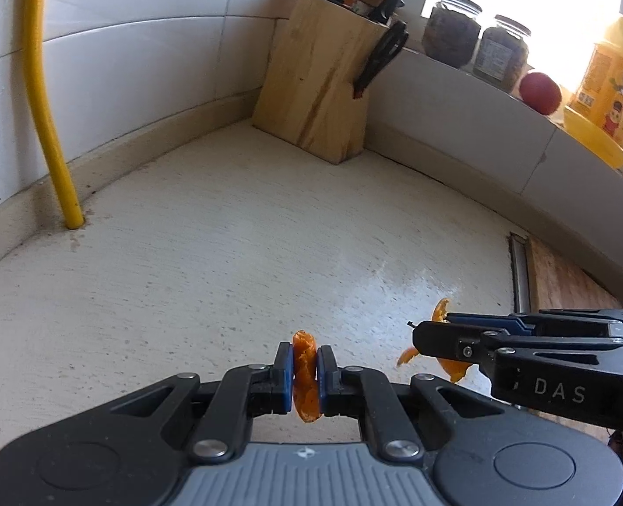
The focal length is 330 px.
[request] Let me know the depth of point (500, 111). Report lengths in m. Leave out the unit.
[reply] 0.385
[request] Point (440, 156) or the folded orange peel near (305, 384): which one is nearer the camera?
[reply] folded orange peel near (305, 384)
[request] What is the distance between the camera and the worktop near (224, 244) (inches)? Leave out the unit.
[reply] 10.9
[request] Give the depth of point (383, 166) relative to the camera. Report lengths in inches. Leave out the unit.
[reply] 18.3
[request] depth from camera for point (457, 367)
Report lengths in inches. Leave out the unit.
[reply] 6.2
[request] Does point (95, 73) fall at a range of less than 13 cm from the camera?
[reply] no
